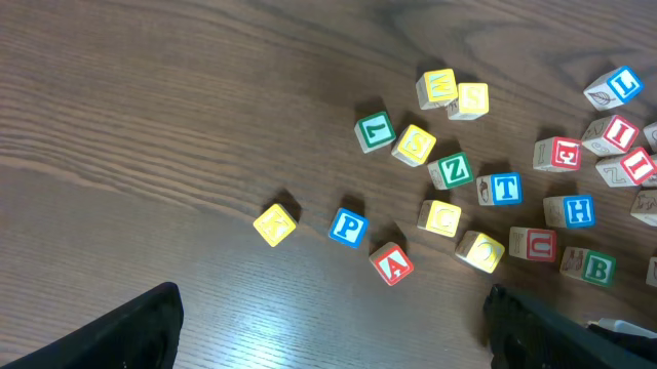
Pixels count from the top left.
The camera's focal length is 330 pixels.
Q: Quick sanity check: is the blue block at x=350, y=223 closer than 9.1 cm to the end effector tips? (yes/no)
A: no
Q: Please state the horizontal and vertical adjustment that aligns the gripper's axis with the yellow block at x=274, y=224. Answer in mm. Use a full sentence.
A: The in-plane displacement from the gripper axis to the yellow block at x=274, y=224 amounts to 54 mm left and 102 mm down.
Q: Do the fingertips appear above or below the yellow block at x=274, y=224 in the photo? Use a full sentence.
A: In the photo, the fingertips are below the yellow block at x=274, y=224.
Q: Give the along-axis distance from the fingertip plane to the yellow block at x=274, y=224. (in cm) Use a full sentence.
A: In the gripper's forward direction, the gap from the tips to the yellow block at x=274, y=224 measures 19.8 cm.
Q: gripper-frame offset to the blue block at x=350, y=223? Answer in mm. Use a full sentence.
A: Measured from the fingertips in the end effector's frame, the blue block at x=350, y=223 lies 19 mm right, 103 mm down and 201 mm forward.
